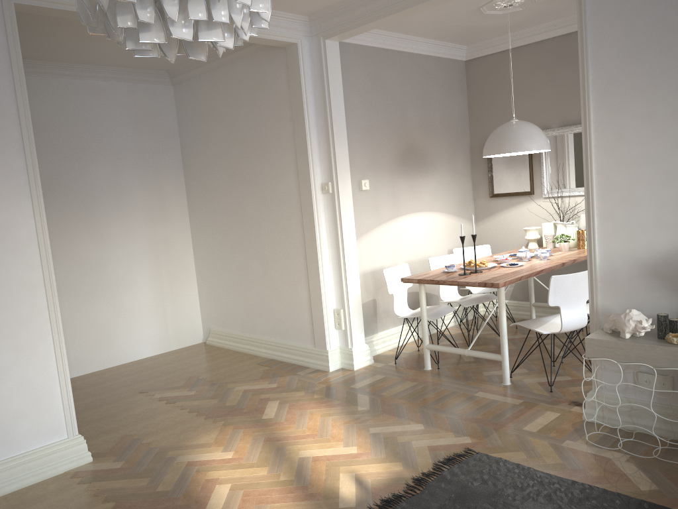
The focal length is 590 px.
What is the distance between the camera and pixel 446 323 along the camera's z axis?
5877 millimetres

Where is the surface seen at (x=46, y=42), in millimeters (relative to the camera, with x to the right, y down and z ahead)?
(-2247, -1699, 4503)

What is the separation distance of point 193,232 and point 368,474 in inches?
149

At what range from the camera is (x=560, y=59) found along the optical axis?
537cm

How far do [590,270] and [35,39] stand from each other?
4230mm

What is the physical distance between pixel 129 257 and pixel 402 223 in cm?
265

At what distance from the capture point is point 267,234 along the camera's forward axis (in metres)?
5.19

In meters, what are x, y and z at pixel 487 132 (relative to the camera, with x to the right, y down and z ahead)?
(1.52, -1.34, 6.01)

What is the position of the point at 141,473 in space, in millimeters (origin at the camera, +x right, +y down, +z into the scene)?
(-1094, 1160, 3249)

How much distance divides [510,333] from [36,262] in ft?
13.1

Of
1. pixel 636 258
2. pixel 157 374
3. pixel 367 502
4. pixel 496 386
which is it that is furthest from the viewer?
pixel 157 374

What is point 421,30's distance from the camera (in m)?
5.16

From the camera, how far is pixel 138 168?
572 centimetres

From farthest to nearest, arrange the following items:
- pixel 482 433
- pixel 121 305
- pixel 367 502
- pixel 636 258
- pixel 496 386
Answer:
pixel 121 305 → pixel 496 386 → pixel 482 433 → pixel 636 258 → pixel 367 502

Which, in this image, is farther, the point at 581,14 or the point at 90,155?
the point at 90,155

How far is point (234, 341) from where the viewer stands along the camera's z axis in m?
5.78

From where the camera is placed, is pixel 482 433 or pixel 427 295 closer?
pixel 482 433

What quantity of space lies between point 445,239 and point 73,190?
11.7ft

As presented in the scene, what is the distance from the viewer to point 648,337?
9.71ft

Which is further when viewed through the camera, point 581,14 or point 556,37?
point 556,37

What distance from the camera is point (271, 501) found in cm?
282

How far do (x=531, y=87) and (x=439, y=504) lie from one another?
427 centimetres

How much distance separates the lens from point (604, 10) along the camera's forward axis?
304 cm
